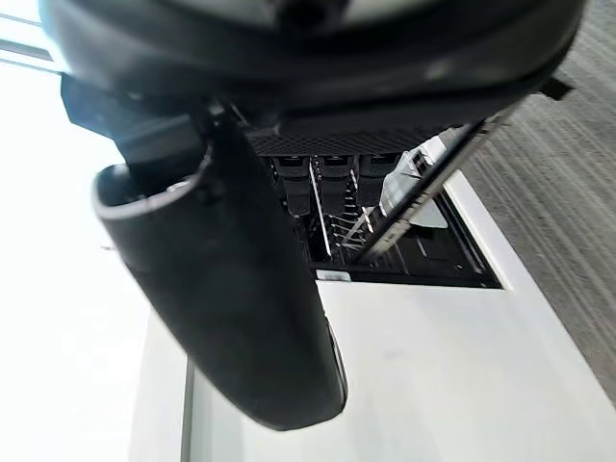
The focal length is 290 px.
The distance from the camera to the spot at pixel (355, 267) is 48 centimeters.
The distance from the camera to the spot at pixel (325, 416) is 8 centimeters.
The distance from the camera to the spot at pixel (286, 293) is 6 centimeters.
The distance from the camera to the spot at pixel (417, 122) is 6 centimeters.
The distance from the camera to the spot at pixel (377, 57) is 5 centimeters.
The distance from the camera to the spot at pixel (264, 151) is 8 centimeters.
